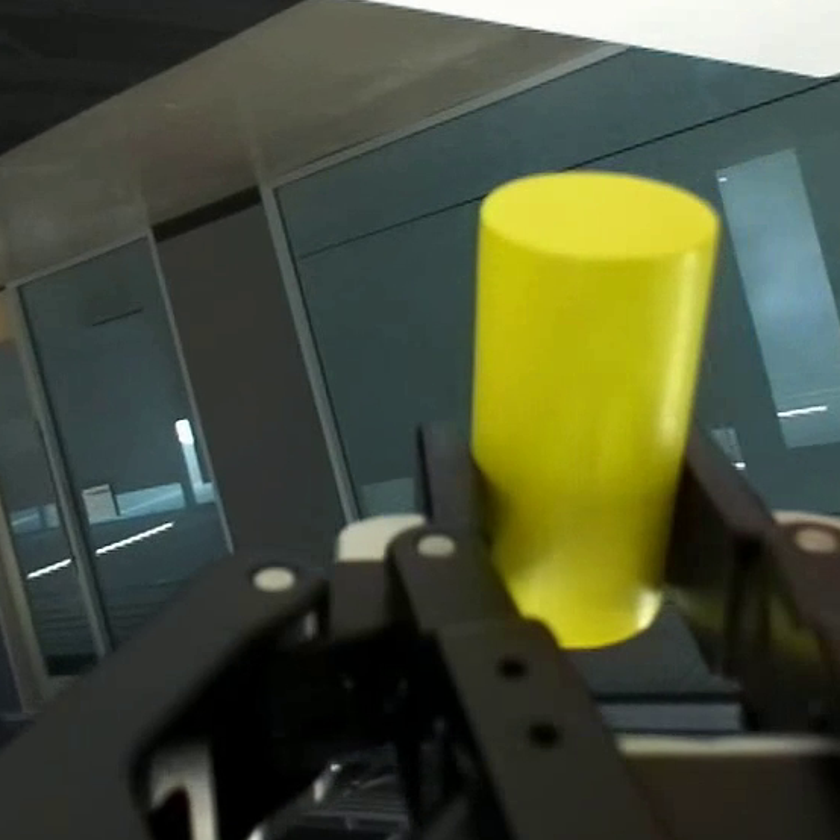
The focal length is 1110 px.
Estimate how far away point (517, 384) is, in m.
0.14
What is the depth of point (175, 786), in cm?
9.5
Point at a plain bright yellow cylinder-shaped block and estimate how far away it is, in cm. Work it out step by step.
Location: (598, 240)
Endpoints: (473, 401), (688, 417)
Size in pixels = √((688 - 473)² + (417 - 401)²) = 216 px
True size ≈ 2.7 cm
Depth = focal length × true size / size in pixels = 1110 × 2.7 / 216 = 13.9 cm
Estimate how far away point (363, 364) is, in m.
4.03
